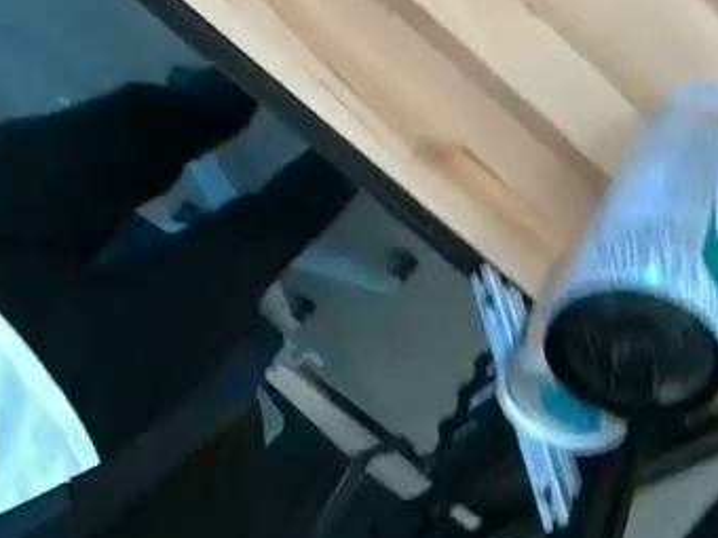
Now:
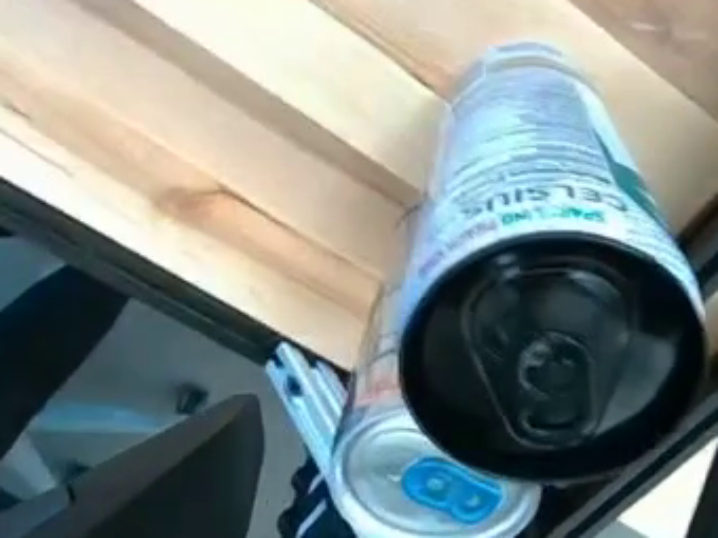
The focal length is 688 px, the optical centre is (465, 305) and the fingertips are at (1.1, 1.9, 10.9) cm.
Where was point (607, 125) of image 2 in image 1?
out of view
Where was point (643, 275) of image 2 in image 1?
[694, 327]
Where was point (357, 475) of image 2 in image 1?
[516, 384]
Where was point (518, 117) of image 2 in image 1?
[665, 183]
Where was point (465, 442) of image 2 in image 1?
[576, 386]
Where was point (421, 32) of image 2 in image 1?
[631, 60]
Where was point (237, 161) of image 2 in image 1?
[478, 131]
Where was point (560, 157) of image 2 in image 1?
[672, 234]
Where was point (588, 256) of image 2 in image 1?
[661, 306]
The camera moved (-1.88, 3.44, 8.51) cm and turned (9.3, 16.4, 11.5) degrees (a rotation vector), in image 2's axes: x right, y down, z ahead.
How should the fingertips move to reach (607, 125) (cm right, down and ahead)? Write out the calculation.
Same point in image 1: out of view, so can't triangulate
Depth ≈ 17.1 cm
Right of the camera = (x - centre x) * depth / focal length = (607 - 465) * 17.1 / 688 = 3.5 cm
Down from the camera = (y - centre y) * depth / focal length = (125 - 305) * 17.1 / 688 = -4.5 cm
Offset = (right, down, depth) - fingertips = (3.5, -4.5, 17.1) - (1.1, 1.9, 10.9) = (2.4, -6.4, 6.2) cm
Would the fingertips close on that exact spot? no
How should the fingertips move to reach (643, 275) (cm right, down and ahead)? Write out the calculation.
Same point in image 1: (694, 327)
Lens distortion: small
Without the rotation = (694, 327) rotated by (-9.3, -16.4, -11.5) degrees = (502, 411)
Parallax in x = 502 - 643 = -141 px
Pixels from centre = 502 - 465 = 37 px
Depth = (focal length * move right - pixels from centre * move ahead) / parallax = (688 * (-1.88) - 37 * 8.51) / (-141) = (-1293.44 - 314.87) / (-141) = -1608.31 / (-141) = 11.4 cm
Right of the camera = (x - centre x) * depth / focal length = (643 - 465) * 11.4 / 688 = 2.9 cm
Down from the camera = (y - centre y) * depth / focal length = (275 - 305) * 11.4 / 688 = -0.5 cm
Offset = (right, down, depth) - fingertips = (2.9, -0.5, 11.4) - (1.1, 1.9, 10.9) = (1.8, -2.4, 0.5) cm
Would the fingertips close on that exact spot? no
